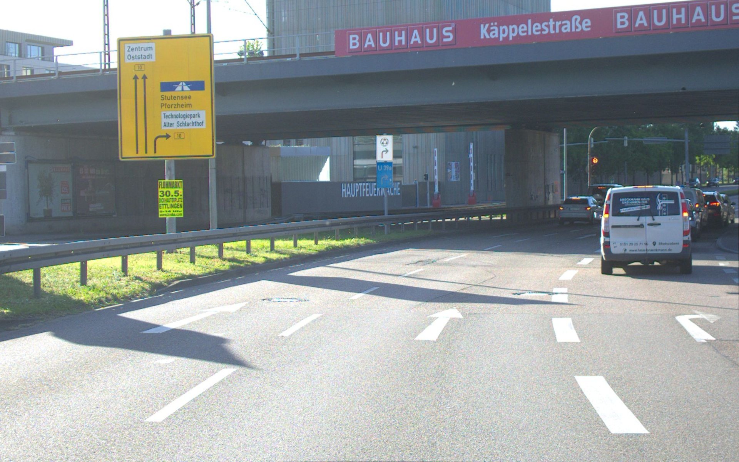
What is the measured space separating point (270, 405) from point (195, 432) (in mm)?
1358

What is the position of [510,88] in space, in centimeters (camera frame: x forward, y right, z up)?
(4912, 534, 509)

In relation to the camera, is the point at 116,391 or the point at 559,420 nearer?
the point at 559,420

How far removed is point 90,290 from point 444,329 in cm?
701

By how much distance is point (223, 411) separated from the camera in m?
10.1

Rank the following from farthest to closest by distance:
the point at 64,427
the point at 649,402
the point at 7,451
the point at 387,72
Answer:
the point at 387,72 → the point at 649,402 → the point at 64,427 → the point at 7,451

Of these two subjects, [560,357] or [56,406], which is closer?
[56,406]

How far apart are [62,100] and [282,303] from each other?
41.3 m

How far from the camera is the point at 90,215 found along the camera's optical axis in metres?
64.9

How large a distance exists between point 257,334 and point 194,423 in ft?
21.9

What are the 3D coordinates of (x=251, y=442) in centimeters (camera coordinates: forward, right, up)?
(881, -77, -144)

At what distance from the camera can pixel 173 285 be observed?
22.8 metres

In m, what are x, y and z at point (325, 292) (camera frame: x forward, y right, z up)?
(23.97, -0.77, -1.19)

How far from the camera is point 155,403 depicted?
10411mm

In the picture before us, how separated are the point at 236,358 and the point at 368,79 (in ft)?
128

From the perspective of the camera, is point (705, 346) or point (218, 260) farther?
point (218, 260)

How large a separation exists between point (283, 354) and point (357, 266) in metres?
17.9

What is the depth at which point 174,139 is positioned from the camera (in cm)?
3234

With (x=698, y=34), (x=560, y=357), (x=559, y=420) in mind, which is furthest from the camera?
(x=698, y=34)

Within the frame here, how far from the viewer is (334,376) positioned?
12435 millimetres

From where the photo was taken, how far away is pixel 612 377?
12.5m

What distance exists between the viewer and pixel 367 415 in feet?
32.9

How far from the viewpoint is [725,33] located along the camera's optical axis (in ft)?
141
